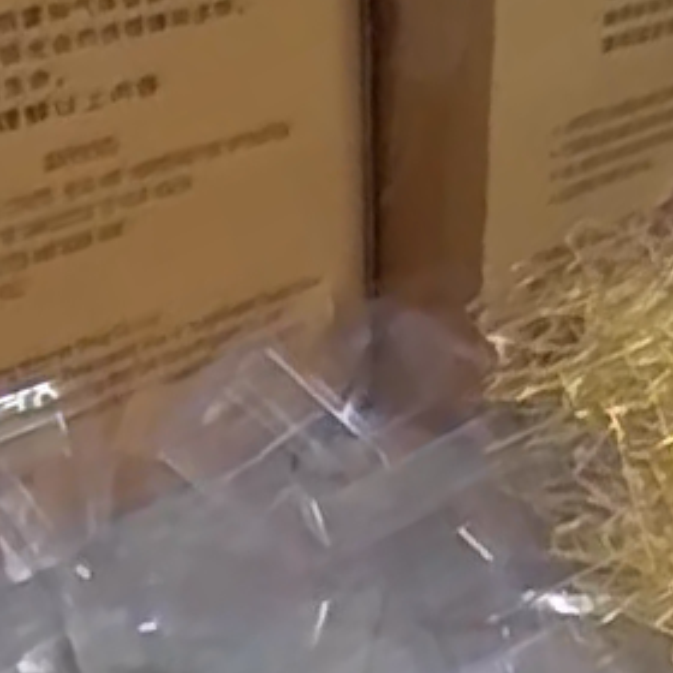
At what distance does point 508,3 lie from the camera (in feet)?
1.869

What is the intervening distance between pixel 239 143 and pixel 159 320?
0.081 meters

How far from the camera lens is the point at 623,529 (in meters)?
0.489

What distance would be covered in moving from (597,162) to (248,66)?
17.0 centimetres

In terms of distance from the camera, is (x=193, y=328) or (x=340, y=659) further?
(x=193, y=328)

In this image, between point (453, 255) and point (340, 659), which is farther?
point (453, 255)

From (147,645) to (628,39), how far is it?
0.335 meters

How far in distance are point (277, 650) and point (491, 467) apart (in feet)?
0.348

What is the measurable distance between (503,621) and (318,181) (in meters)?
0.221

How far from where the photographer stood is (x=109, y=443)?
0.612m

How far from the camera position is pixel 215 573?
22.33 inches

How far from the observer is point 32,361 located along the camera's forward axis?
571 millimetres

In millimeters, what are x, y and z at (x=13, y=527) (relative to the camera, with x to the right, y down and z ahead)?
(-125, 75, 567)

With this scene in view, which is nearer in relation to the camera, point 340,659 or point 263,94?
point 340,659

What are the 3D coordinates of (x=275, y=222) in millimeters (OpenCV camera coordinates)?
(-26, -49, 616)

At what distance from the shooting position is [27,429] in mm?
562

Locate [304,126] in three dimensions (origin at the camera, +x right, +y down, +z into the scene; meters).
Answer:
(-0.013, -0.090, 0.609)

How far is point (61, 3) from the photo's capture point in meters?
0.513

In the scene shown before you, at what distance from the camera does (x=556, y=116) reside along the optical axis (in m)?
0.617

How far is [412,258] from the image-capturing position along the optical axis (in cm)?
63.8

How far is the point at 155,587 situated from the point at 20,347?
107 mm
